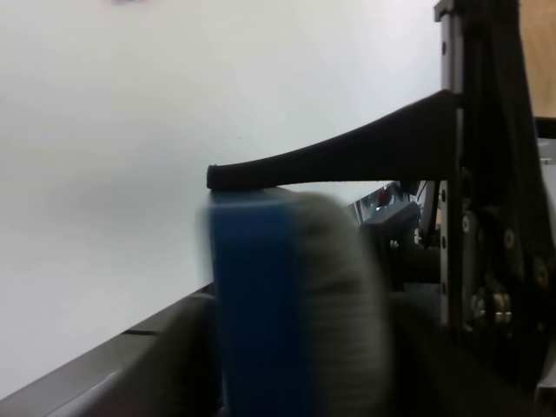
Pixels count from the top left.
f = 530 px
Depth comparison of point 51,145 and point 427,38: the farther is point 427,38.
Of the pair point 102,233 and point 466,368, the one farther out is point 102,233.
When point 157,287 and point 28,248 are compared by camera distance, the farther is point 157,287.
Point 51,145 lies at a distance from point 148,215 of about 85 mm.
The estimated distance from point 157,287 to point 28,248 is 102 mm.
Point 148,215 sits 393 mm from the camera.
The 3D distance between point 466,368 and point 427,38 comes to 755 mm.
